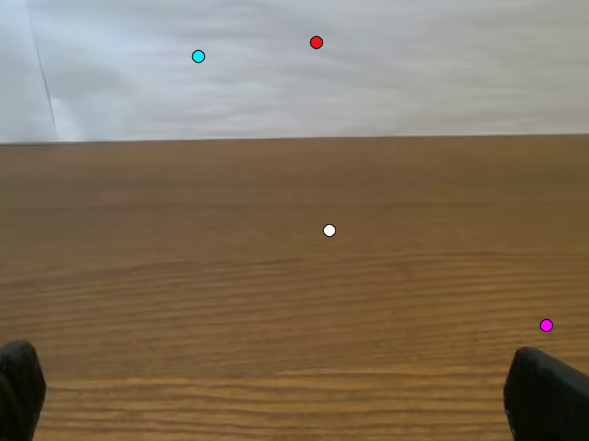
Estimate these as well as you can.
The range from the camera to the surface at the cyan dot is 56.7 cm.
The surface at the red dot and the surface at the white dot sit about 24.8 cm from each other.
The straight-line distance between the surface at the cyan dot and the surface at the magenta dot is 45.2 cm.
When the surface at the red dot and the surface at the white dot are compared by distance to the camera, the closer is the surface at the white dot.
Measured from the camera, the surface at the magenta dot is 35.9 cm away.
